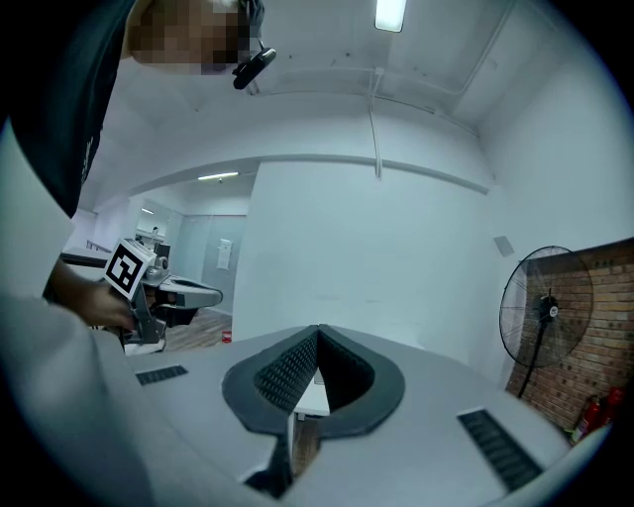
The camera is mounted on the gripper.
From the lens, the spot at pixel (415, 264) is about 0.969 metres away.
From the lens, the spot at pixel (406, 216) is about 1.029 metres away.
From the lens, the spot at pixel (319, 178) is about 1.126 metres away.
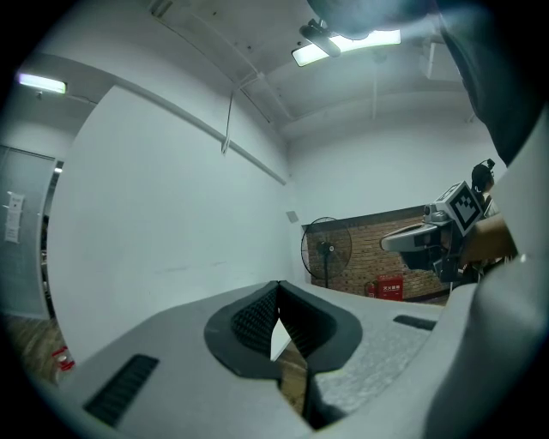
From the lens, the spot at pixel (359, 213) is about 1.622 metres away.
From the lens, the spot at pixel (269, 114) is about 1.847 metres away.
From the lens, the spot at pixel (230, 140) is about 1.094 metres away.
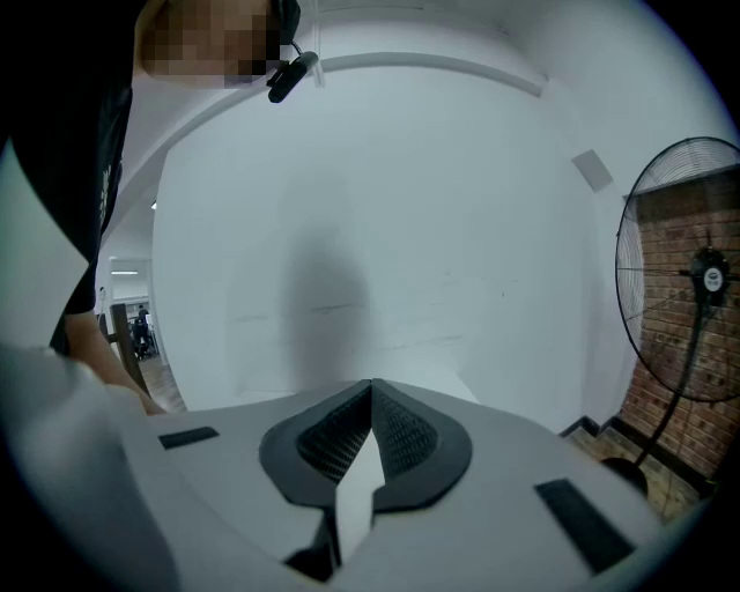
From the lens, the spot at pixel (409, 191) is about 0.496 metres away.
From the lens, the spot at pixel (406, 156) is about 0.486 metres away.
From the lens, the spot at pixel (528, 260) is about 0.498 metres away.
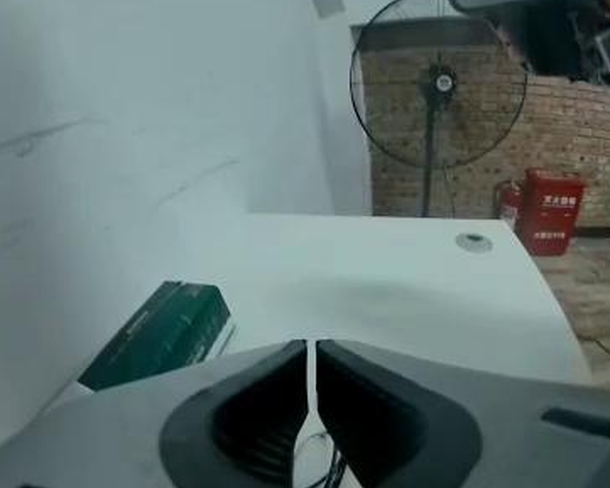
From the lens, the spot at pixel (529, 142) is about 1.193 metres away.
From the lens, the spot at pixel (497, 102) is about 1.119 metres away.
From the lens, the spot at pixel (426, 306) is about 0.305 metres away.
